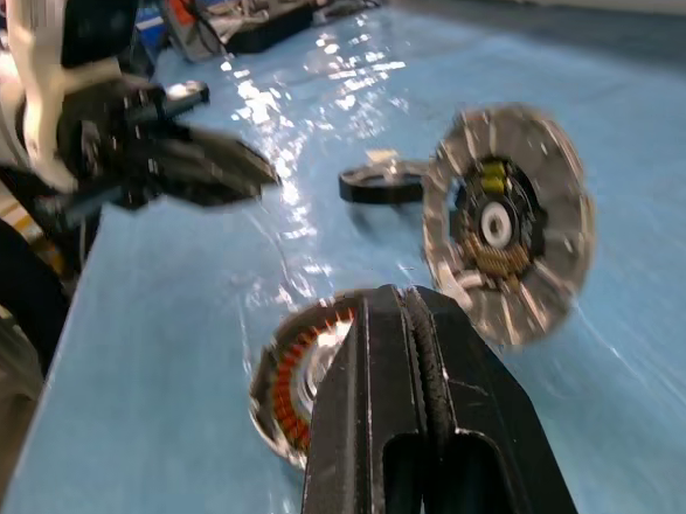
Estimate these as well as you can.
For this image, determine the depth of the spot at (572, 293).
6 inches.
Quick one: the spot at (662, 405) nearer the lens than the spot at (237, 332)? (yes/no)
Yes.
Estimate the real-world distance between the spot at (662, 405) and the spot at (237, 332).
9 inches.
